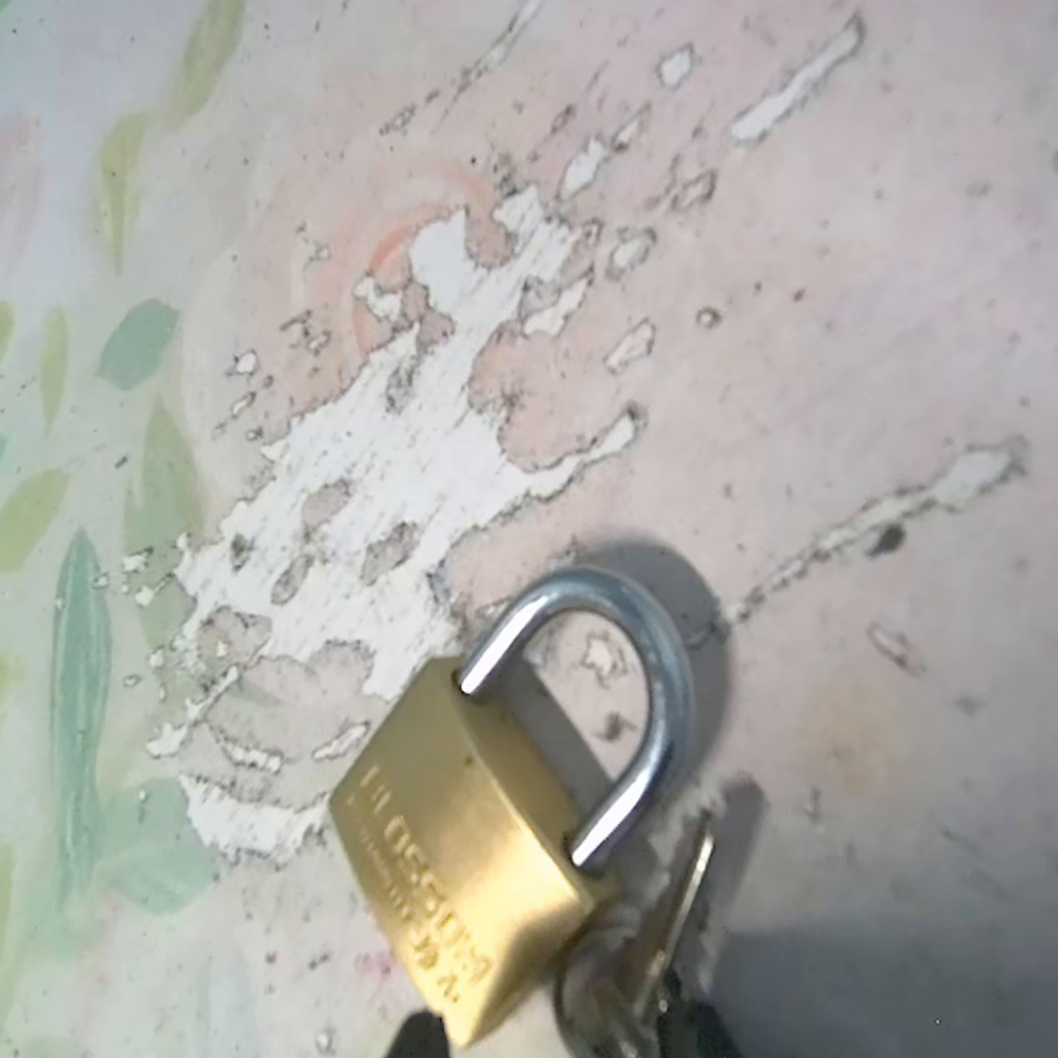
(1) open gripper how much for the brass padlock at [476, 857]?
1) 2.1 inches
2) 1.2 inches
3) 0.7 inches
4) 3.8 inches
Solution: 2
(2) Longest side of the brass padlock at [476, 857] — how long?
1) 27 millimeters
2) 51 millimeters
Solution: 2
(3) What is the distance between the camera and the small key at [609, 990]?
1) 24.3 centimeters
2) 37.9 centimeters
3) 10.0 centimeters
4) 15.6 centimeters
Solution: 3
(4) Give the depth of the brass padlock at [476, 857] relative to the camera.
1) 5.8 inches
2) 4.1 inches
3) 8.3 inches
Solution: 2
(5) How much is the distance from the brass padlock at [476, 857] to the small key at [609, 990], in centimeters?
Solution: 2.0 centimeters
